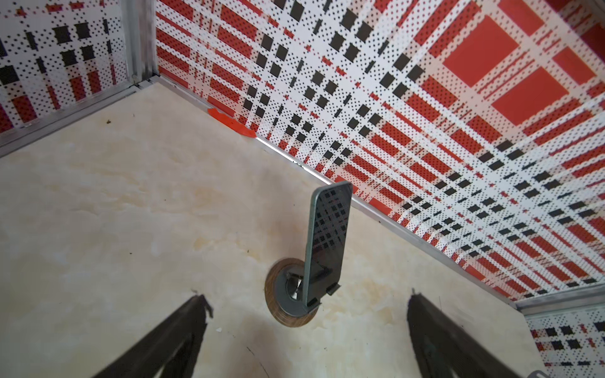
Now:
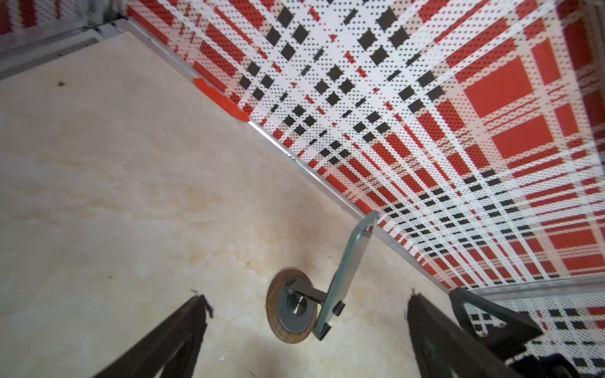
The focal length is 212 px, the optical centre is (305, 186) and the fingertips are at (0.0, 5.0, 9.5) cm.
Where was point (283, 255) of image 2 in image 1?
[283, 246]
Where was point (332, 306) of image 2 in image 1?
[313, 280]
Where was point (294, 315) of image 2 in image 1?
[293, 300]
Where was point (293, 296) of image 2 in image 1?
[292, 281]
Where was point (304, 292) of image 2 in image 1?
[298, 273]
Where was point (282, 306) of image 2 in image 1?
[280, 290]
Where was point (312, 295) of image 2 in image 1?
[301, 274]
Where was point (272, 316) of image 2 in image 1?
[269, 298]
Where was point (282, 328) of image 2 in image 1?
[280, 310]
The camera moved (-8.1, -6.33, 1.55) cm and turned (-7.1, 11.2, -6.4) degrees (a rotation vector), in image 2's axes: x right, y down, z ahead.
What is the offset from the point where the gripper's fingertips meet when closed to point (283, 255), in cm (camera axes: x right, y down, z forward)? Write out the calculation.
Match in image 1: (283, 246)
Lens distortion: small
Corrected for the turn = (283, 246) rotated by (7.1, -11.2, 6.4) degrees = (236, 215)
Parallax in x = 236 - 283 = -47 px
Pixels from centre = 236 - 305 = -69 px
Depth = (focal length · move right - pixels from centre · move ahead) / parallax = (212 · (-8.1) - (-69) · 1.55) / (-47) = (-1717.2 - (-106.95)) / (-47) = -1610.25 / (-47) = 34.3 cm
Right of the camera ≈ -3.6 cm
Down from the camera ≈ 10.5 cm
From the fingertips = (right, down, depth) - fingertips = (-3.6, 10.5, 34.3) - (0.0, 5.0, 9.5) = (-3.6, 5.5, 24.8) cm
If I closed now, would that point be between the fingertips? no
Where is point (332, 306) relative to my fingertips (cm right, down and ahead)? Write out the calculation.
Match in image 1: (313, 280)
Lens distortion: small
Corrected for the turn = (313, 280) rotated by (7.1, -11.2, 6.4) degrees = (263, 249)
Parallax in x = 263 - 332 = -69 px
Pixels from centre = 263 - 305 = -42 px
Depth = (focal length · move right - pixels from centre · move ahead) / parallax = (212 · (-8.1) - (-42) · 1.55) / (-69) = (-1717.2 - (-65.1)) / (-69) = -1652.1 / (-69) = 23.9 cm
Right of the camera ≈ 3.0 cm
Down from the camera ≈ 12.7 cm
From the fingertips = (right, down, depth) - fingertips = (3.0, 12.7, 23.9) - (0.0, 5.0, 9.5) = (3.0, 7.7, 14.4) cm
If I closed now, would that point be between the fingertips? no
